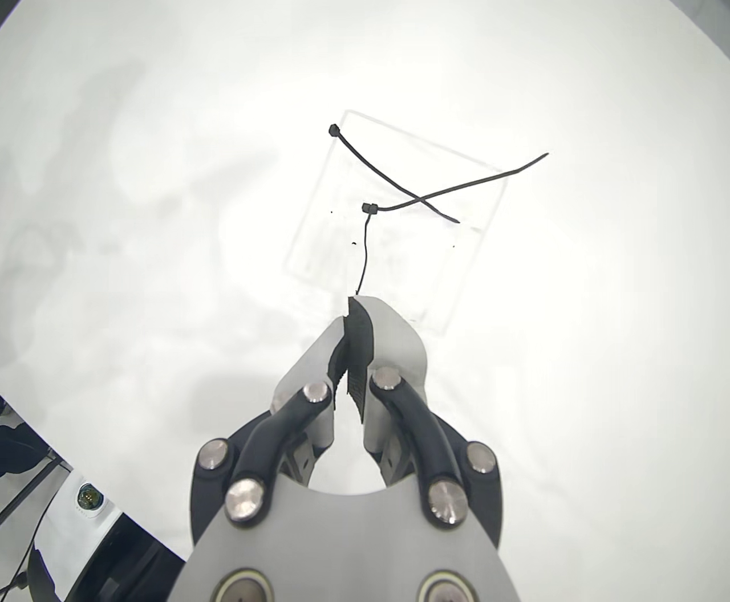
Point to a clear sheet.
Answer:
(445, 268)

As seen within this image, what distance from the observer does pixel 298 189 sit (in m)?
0.191

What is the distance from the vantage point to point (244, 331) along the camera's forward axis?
0.630ft

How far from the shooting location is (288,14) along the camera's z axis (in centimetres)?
18.9

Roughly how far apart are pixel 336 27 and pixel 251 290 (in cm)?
20.6

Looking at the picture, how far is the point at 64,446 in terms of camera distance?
0.628 feet

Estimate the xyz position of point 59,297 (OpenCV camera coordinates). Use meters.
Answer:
(-0.221, -0.001, 0.190)

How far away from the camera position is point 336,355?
10.3 cm

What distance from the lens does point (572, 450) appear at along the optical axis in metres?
0.194

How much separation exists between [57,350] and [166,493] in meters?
0.134

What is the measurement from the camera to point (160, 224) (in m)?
0.190

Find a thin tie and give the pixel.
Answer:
(366, 252)

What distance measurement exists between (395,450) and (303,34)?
26.9 cm

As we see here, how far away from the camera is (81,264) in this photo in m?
0.190

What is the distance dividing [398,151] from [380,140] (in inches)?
0.61

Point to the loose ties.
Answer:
[424,199]

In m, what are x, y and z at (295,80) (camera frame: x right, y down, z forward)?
(-0.045, -0.158, 0.190)
